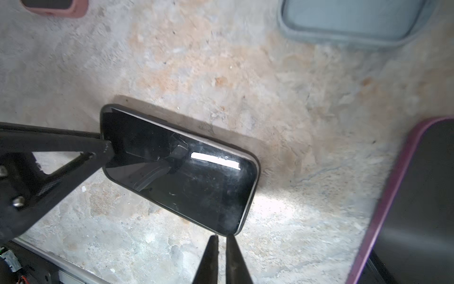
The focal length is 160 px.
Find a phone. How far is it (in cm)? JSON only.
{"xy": [194, 175], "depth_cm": 13.2}
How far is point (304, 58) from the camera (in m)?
0.103
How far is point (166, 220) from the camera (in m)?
0.167
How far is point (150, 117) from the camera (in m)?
0.139
